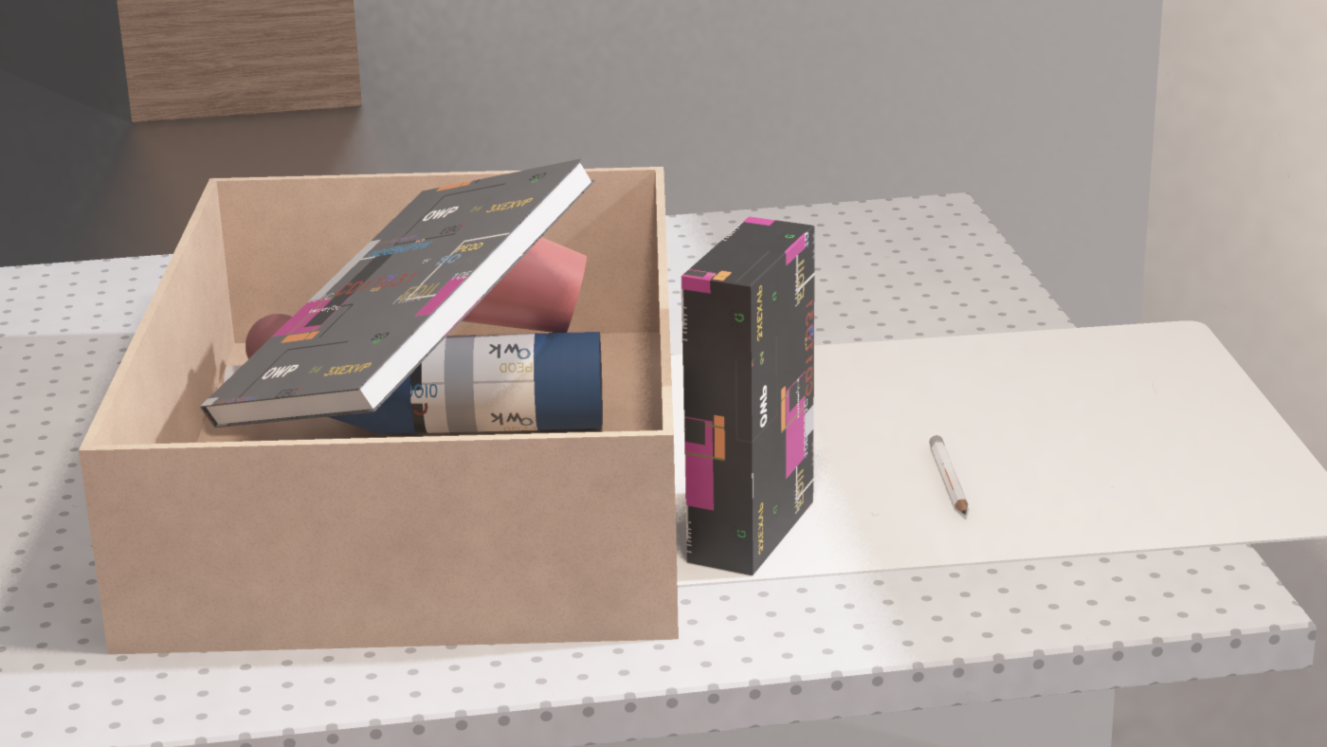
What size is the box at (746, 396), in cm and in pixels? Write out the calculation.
Physical span: about 19.6 cm
Edge pixels: (746, 573), (748, 217)
Apparent span = sqrt((748 - 746)^2 + (573 - 217)^2) = 356 px
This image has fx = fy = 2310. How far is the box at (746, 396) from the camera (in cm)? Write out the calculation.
Distance from the camera = focal length * physical span / apparent span = 2310 * 19.6 / 356 = 127.2 cm
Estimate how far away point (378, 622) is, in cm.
120.7
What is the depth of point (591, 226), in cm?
153.8
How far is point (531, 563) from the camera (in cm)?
119.3
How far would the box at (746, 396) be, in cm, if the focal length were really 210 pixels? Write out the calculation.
Distance from the camera = focal length * physical span / apparent span = 210 * 19.6 / 356 = 11.6 cm
